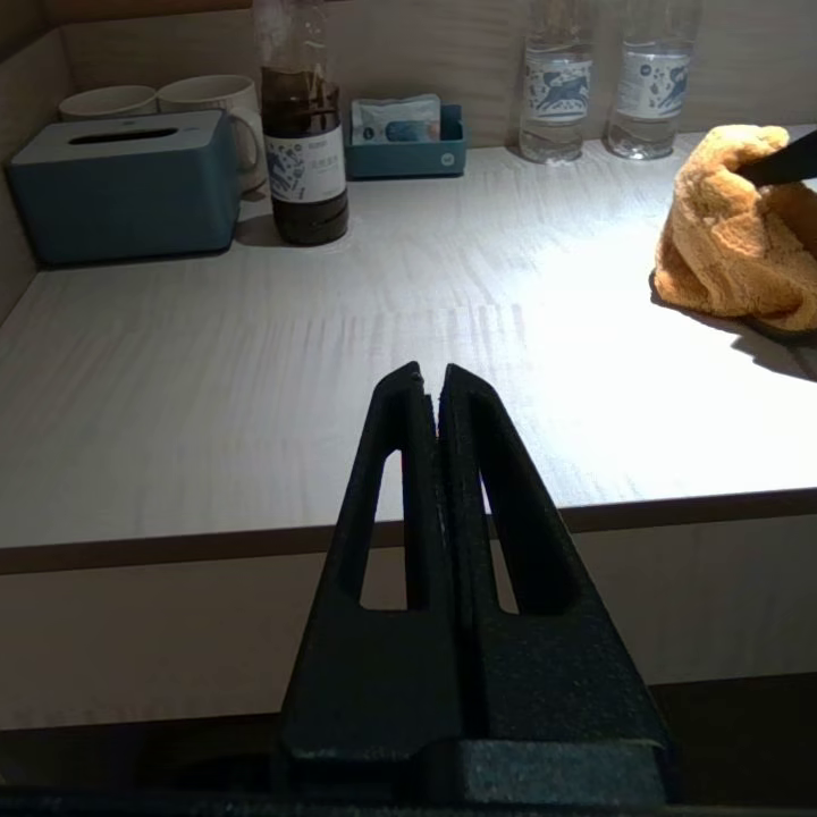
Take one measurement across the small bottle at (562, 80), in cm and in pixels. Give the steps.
True size ≈ 6.1 cm
Edges: (525, 78), (590, 83)
Size in pixels = √((590 − 525)² + (83 − 78)²) = 65 px
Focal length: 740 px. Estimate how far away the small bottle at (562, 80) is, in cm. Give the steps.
Depth = focal length × true size ÷ size in pixels = 740 × 6.1 ÷ 65 = 69.4 cm
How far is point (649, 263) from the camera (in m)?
0.563
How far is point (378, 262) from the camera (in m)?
0.590
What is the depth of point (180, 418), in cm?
45.1
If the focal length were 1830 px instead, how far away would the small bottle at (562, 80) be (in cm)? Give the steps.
Depth = focal length × true size ÷ size in pixels = 1830 × 6.1 ÷ 65 = 171.7 cm
